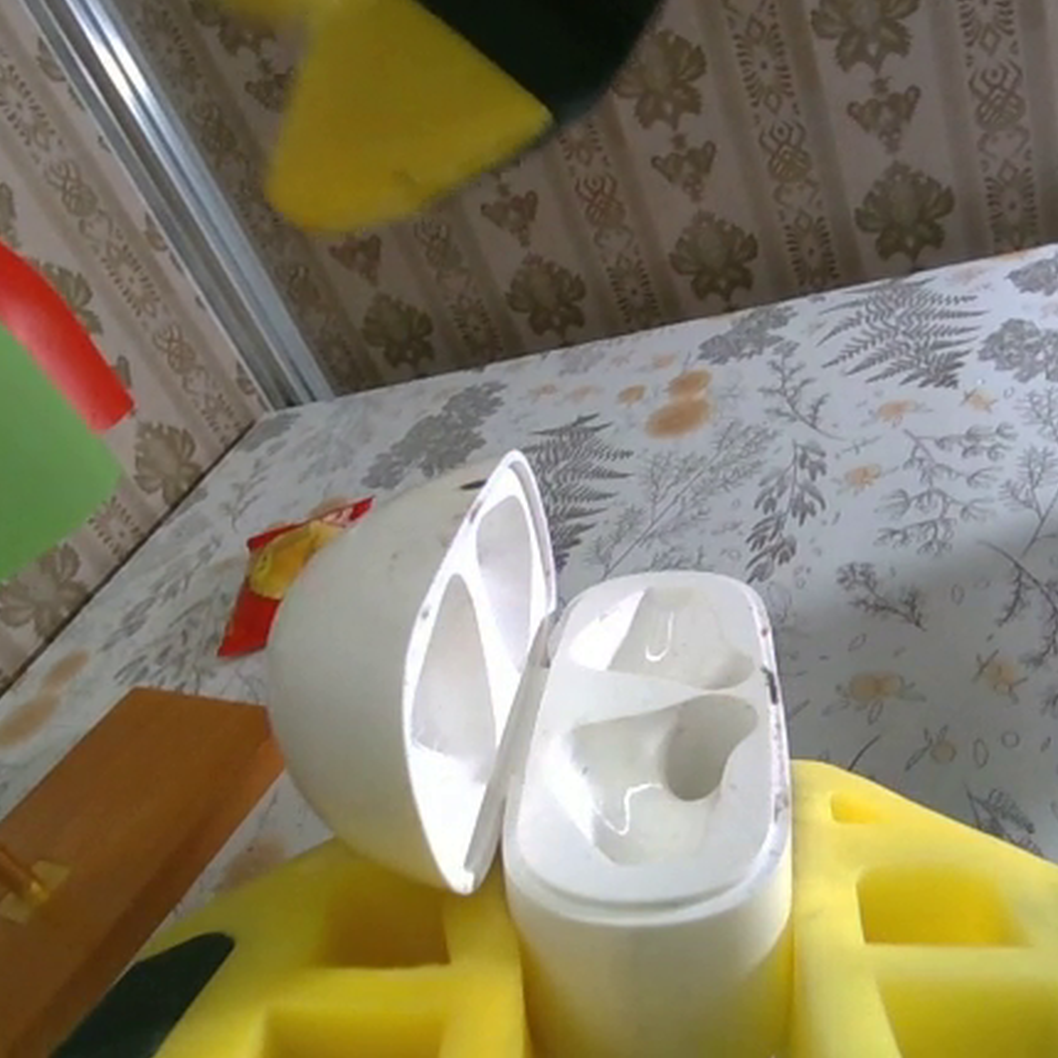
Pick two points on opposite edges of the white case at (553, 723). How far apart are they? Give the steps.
Physical span ≈ 4.5 cm
Edges: (363, 522), (785, 968)
Apparent span = sqrt((785 - 363)^2 + (968 - 522)^2) = 614 px
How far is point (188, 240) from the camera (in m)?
0.767
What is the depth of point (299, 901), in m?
0.066
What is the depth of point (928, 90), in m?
0.624
